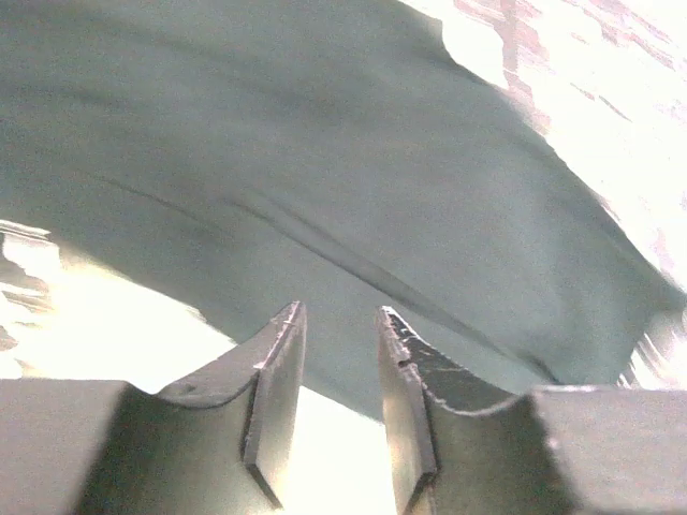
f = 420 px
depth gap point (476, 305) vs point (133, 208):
10 centimetres
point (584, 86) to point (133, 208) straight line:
36 centimetres
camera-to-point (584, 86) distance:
34 centimetres
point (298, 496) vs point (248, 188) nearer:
Point (248, 188)
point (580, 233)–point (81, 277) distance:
38 centimetres
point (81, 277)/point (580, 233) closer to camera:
Point (81, 277)
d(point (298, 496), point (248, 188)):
22 centimetres
